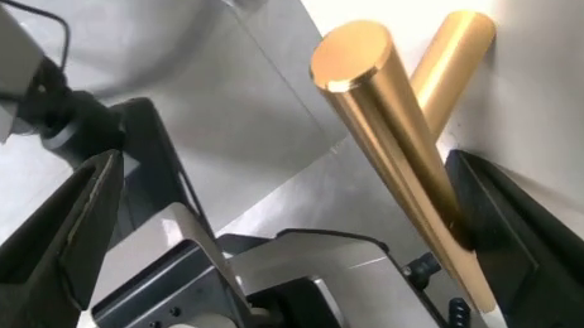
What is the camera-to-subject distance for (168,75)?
0.65 metres

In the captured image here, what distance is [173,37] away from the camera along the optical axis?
610 mm

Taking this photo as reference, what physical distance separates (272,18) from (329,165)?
369 millimetres

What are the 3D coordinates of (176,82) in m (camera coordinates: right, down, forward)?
(-0.190, -0.133, 0.665)

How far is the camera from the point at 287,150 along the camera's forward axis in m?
0.84

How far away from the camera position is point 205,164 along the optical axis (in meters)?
0.81

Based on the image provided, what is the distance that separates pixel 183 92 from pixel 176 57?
67mm

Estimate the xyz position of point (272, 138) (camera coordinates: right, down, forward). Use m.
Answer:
(-0.040, -0.050, 0.806)

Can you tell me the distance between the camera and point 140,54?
618mm

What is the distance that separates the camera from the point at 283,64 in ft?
2.29

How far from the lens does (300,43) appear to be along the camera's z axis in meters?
0.68

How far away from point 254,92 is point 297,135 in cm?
14.4

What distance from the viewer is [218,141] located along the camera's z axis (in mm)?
776

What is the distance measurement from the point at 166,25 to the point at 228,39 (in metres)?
0.10
